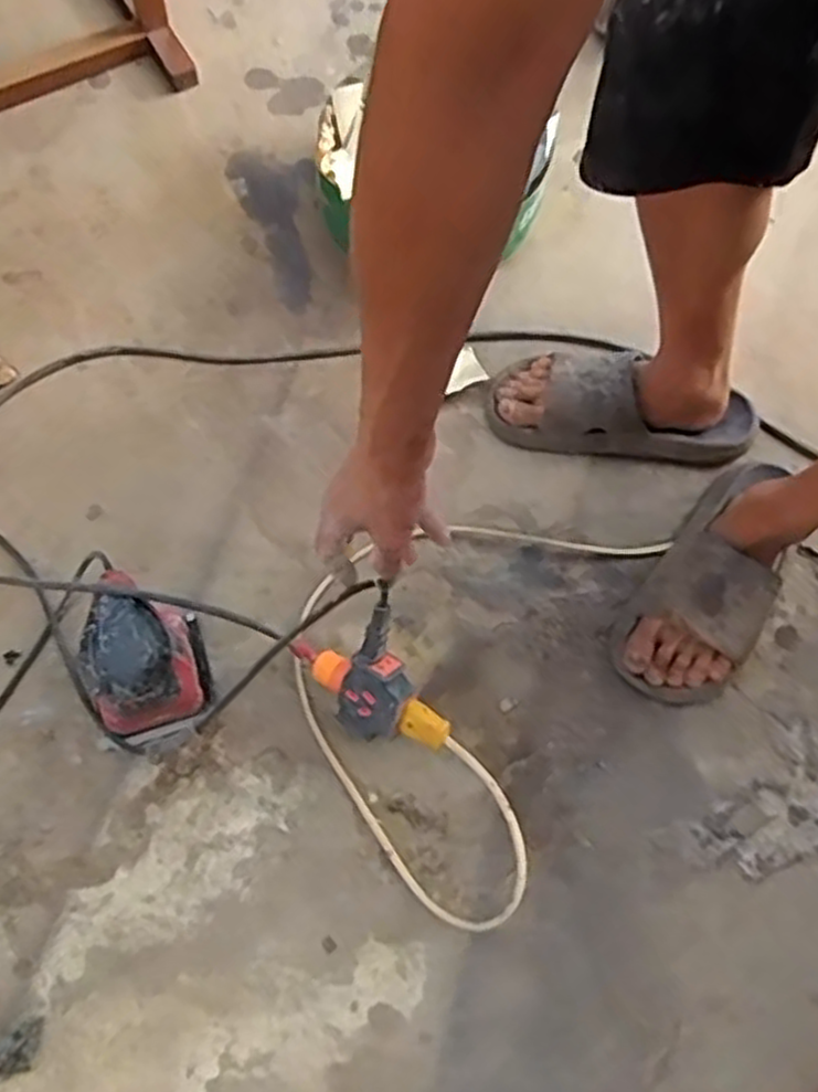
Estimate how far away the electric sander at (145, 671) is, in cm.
73.7
